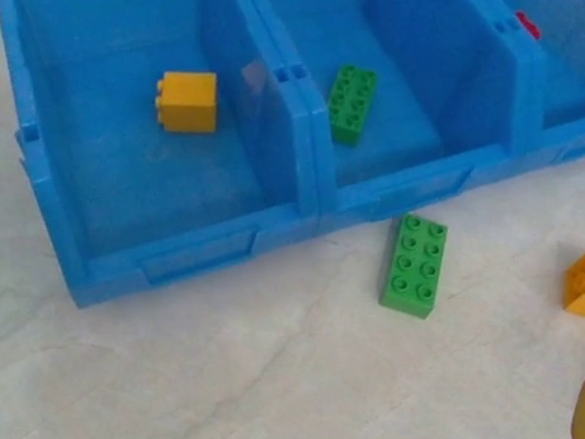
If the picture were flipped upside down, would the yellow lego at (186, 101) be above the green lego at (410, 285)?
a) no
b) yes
a)
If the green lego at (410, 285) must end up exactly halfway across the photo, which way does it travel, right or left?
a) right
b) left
b)
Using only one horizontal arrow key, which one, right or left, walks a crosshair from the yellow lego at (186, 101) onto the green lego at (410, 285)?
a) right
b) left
a)
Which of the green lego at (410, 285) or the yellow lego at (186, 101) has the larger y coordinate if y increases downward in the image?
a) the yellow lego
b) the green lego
b)
